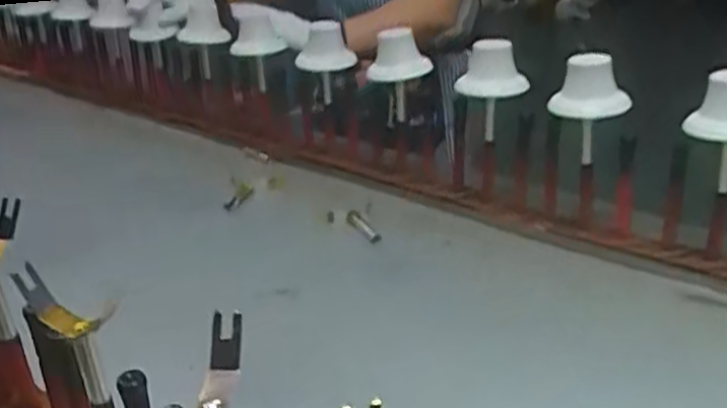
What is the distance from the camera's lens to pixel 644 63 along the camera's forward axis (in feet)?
3.10

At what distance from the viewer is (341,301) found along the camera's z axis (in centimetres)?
107.7

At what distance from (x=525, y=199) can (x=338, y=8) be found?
121.7 centimetres

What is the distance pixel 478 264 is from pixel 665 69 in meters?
0.36

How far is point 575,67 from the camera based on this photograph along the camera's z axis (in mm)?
1021

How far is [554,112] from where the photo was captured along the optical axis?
1015 millimetres

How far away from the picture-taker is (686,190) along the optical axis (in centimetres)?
95.4

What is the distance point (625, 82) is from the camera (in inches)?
38.67

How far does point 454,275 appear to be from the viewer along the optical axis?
3.441ft

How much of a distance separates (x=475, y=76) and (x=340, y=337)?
467 millimetres

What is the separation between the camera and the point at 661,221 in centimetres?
98.6

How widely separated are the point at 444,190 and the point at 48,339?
750 mm

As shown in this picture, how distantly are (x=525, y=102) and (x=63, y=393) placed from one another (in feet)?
2.49

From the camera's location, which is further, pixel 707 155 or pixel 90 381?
pixel 707 155

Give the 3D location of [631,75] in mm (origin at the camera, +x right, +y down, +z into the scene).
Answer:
(348, -167, 972)

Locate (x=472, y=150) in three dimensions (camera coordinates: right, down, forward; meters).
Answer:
(0.177, -0.087, 1.212)

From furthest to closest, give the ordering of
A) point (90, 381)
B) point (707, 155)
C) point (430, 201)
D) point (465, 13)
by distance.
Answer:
point (465, 13)
point (430, 201)
point (707, 155)
point (90, 381)

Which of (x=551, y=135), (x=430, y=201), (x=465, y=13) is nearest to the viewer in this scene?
(x=551, y=135)

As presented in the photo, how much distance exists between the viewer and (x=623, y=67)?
982 millimetres

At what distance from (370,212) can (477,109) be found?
24.3 centimetres

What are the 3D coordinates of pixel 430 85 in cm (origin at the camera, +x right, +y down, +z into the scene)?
(14.2, -25.2, 158.9)

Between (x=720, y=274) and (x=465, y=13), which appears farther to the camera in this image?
(x=465, y=13)
